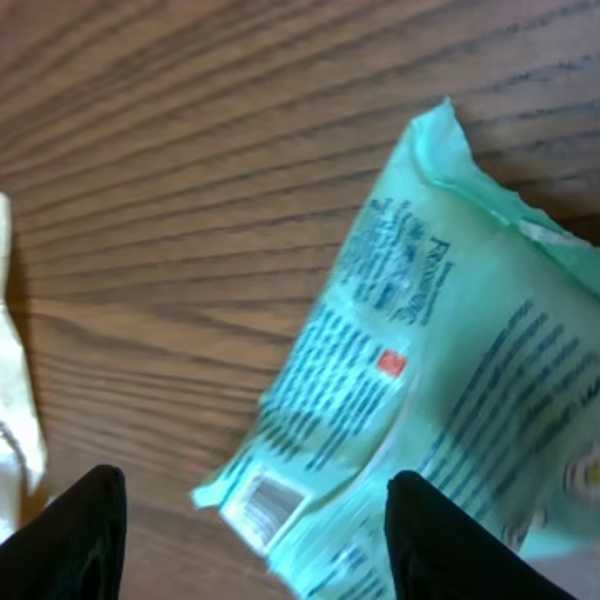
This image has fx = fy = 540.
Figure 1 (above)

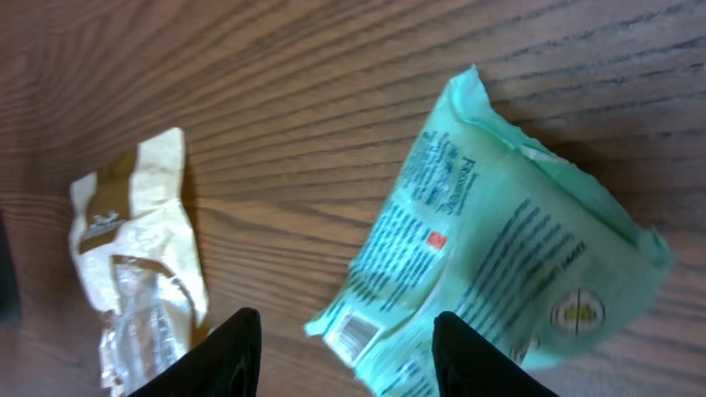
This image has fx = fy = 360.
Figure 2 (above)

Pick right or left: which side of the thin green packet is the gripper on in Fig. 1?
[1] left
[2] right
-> 1
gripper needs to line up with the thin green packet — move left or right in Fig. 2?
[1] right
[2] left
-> 1
